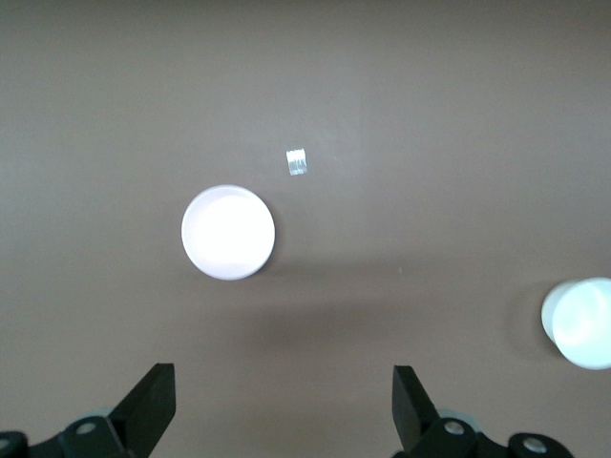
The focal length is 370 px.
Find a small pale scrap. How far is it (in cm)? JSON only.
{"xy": [296, 157], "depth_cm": 50.8}
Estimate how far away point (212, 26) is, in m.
0.489
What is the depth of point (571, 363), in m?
0.537
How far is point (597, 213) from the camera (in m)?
0.512
